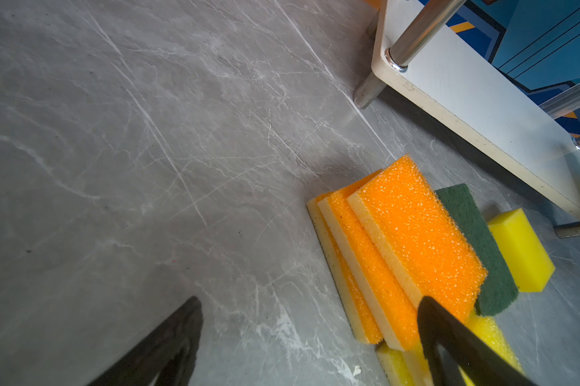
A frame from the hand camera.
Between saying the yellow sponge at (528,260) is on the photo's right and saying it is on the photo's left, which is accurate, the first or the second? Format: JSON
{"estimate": "the first"}
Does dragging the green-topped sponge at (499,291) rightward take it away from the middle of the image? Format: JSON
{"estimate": "yes"}
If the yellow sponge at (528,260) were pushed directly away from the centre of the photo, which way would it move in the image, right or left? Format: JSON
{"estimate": "right"}
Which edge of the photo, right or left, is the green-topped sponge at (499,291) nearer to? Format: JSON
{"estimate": "right"}
